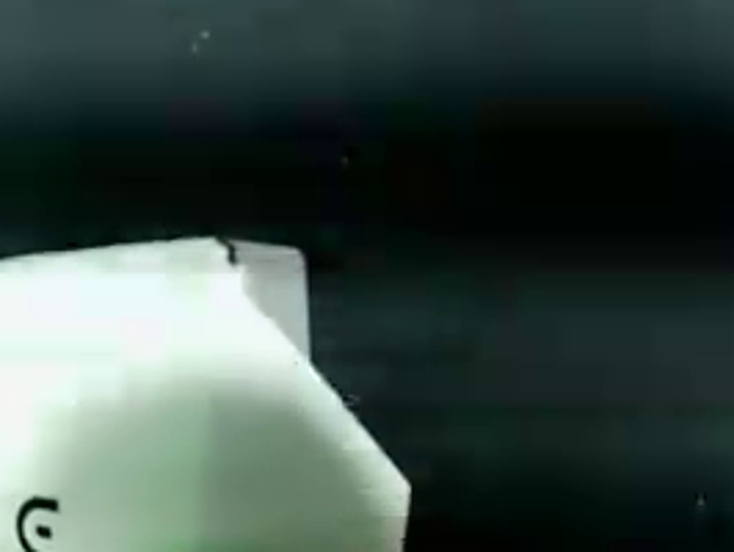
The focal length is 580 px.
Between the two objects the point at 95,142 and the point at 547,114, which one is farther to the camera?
the point at 95,142

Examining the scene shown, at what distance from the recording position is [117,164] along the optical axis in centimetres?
14.5

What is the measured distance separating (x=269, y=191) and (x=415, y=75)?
0.04 m

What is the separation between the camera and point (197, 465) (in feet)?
0.31

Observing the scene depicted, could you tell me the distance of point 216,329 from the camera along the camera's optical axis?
3.90 inches

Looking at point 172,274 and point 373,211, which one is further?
point 373,211

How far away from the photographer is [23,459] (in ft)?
0.33

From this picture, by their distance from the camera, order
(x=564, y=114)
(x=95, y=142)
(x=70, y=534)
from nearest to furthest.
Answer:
1. (x=70, y=534)
2. (x=564, y=114)
3. (x=95, y=142)

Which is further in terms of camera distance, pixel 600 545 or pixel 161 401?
pixel 600 545

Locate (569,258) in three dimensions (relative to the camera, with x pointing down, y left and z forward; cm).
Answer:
(-0.6, -4.6, 12.5)

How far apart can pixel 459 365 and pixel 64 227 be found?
0.370 feet

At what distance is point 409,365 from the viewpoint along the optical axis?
134 mm

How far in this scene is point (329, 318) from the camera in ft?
0.45

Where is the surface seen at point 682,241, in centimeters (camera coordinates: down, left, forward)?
(-1.3, -7.3, 12.0)

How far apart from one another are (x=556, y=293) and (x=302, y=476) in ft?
0.23

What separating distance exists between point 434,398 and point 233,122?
0.267 feet

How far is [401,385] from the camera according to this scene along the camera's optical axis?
5.31 inches

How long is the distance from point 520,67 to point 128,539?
0.428 ft

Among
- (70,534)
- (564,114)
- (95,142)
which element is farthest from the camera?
(95,142)

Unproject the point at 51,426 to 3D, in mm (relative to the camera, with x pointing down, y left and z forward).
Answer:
(28, 62, 99)

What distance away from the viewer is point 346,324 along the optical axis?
13.6 centimetres

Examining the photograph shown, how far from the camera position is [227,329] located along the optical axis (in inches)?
3.91
